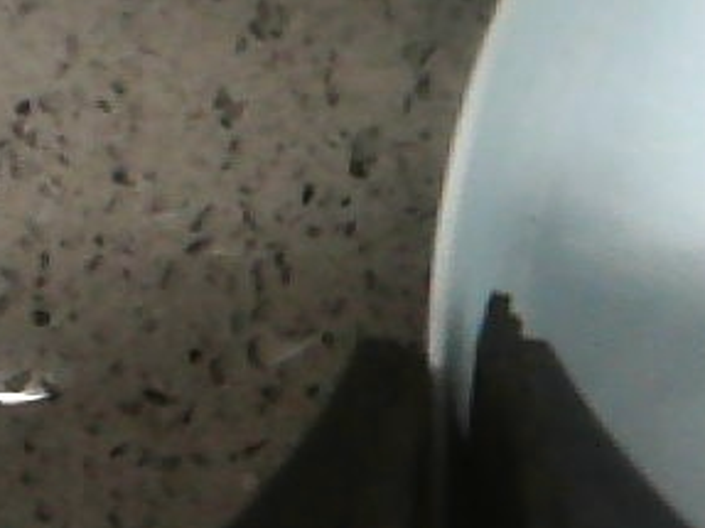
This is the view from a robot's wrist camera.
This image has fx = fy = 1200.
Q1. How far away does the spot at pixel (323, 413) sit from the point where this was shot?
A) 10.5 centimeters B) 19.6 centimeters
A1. A

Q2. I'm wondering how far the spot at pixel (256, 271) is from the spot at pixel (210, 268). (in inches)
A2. 0.2 inches.

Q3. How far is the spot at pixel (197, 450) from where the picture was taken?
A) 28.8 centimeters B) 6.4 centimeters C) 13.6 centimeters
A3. C

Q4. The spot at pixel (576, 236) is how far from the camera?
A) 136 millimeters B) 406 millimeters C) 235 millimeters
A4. A

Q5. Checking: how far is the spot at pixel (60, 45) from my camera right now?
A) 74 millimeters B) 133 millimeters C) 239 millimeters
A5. B

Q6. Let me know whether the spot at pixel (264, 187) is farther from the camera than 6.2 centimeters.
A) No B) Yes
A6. B

